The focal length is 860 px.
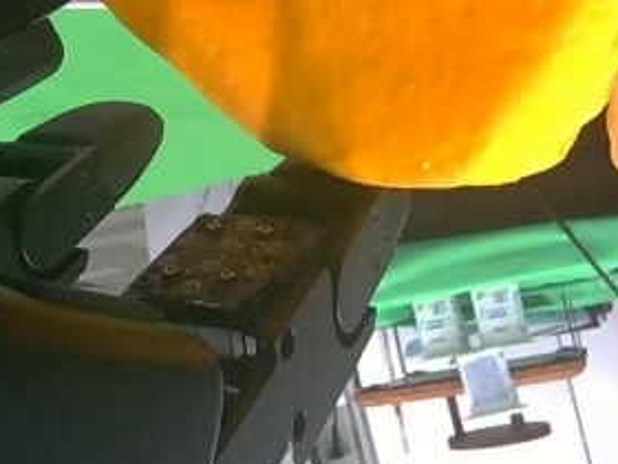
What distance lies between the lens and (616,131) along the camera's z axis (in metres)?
0.27

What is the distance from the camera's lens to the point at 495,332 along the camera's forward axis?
2.957 ft

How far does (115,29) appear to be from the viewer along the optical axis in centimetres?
30.3

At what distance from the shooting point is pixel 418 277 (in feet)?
2.82

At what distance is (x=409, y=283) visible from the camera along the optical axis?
2.839 feet

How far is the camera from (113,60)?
0.33 m

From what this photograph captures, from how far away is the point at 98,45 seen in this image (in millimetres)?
314

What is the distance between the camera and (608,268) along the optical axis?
0.84 metres

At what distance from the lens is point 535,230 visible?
81.7 cm
